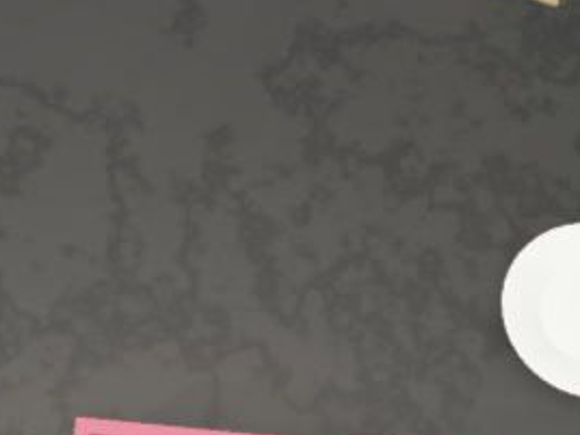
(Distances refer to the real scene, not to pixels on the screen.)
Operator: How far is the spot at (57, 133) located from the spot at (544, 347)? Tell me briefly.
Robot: 1.4 feet or so.
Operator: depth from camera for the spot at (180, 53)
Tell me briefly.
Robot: Around 4.8 feet.
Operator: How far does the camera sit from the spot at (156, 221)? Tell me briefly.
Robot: It's about 4.6 feet away.
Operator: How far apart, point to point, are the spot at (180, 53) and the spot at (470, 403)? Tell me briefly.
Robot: I get 1.3 feet.
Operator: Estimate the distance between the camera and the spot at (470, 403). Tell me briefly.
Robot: About 4.5 feet.
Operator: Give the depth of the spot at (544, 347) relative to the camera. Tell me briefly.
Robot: Somewhere near 4.5 feet.
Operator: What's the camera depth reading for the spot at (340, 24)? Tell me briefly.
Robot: It's 4.9 feet away.
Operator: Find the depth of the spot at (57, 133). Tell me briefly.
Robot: It's 4.7 feet away.
